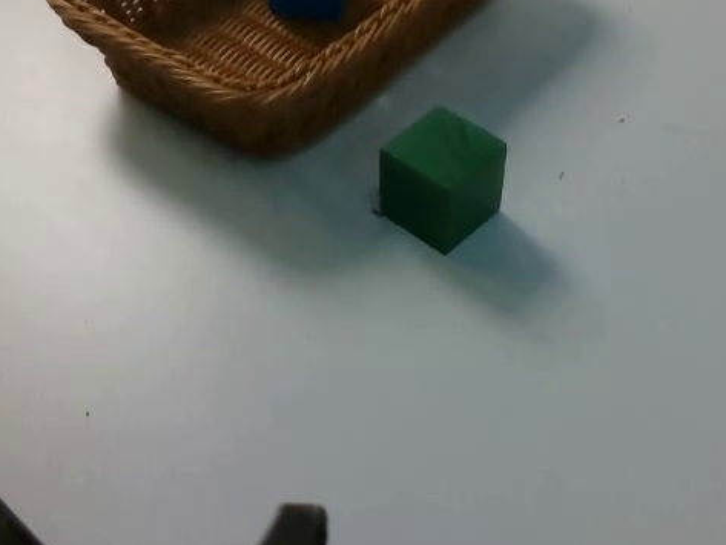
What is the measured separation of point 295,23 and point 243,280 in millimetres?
221

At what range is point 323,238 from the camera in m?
0.528

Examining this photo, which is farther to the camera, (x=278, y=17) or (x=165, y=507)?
(x=278, y=17)

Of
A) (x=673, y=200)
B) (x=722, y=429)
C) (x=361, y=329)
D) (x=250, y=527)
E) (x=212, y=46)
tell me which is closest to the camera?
(x=250, y=527)

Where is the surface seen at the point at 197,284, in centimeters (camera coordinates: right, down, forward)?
(-8.9, 0.7, 50.5)

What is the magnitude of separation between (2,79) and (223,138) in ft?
0.540

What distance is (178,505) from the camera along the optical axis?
41.8 centimetres

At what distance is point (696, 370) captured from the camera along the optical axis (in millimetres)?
467

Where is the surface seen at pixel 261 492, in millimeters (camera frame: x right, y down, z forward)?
(-46, 100, 422)

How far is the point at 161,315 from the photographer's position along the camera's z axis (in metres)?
0.491

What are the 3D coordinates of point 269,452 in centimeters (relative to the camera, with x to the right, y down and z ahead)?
(-4.4, 8.4, 43.5)

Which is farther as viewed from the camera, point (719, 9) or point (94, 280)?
point (719, 9)

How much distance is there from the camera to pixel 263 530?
410mm

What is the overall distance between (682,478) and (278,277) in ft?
0.748

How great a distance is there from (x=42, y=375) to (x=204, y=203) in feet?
0.458

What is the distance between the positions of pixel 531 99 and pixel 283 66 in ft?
0.529

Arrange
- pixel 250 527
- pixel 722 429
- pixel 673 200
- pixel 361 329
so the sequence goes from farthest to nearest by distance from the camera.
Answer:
pixel 673 200, pixel 361 329, pixel 722 429, pixel 250 527

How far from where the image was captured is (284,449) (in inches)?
17.19

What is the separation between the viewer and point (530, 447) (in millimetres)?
437

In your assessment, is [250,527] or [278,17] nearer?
[250,527]

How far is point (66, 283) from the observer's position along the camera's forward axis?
506mm

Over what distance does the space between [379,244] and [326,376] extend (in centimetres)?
9.5

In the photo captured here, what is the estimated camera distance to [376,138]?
58.4cm
